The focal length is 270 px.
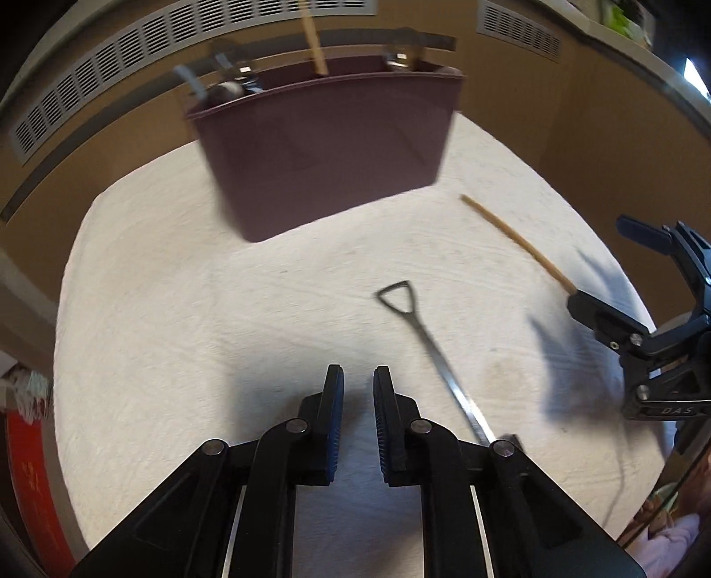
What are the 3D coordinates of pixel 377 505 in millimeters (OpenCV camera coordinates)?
(10, 94, 100)

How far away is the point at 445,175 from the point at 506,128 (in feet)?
1.45

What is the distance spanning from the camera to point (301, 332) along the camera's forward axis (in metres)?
0.14

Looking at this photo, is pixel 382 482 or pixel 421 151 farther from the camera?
pixel 421 151

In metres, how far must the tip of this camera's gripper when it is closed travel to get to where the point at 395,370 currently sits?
0.02

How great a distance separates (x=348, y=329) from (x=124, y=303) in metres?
0.17

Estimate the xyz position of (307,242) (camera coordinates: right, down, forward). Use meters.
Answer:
(-0.032, -0.039, 0.178)

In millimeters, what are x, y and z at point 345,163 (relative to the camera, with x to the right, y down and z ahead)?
(-6, -87, 158)

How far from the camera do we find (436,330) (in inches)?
5.76

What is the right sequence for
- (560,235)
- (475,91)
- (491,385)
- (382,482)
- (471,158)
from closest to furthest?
1. (382,482)
2. (491,385)
3. (560,235)
4. (471,158)
5. (475,91)

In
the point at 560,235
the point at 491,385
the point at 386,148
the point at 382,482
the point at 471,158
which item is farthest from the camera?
the point at 471,158

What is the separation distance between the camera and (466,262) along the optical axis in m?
0.17

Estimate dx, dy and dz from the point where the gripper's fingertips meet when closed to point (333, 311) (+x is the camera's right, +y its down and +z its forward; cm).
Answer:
(-1.2, -2.9, 2.1)

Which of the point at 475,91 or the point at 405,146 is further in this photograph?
the point at 475,91

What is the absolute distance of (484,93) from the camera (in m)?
0.37

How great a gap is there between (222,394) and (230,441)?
0.084 feet

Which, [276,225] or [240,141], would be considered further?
[276,225]

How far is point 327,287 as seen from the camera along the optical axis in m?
0.16

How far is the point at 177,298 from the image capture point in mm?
156

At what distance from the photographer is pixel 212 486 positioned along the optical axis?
5.0 cm

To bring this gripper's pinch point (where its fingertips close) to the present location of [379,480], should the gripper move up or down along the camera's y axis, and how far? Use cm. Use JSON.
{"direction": "down", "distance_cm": 4.8}

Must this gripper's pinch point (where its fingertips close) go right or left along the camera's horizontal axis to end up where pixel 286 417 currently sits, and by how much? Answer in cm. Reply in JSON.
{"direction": "left", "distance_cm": 3.3}

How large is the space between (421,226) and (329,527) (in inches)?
7.57

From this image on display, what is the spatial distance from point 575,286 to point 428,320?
14.0 cm

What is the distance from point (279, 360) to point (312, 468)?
0.08m

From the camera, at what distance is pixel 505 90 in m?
0.36

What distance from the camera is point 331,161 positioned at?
152 mm
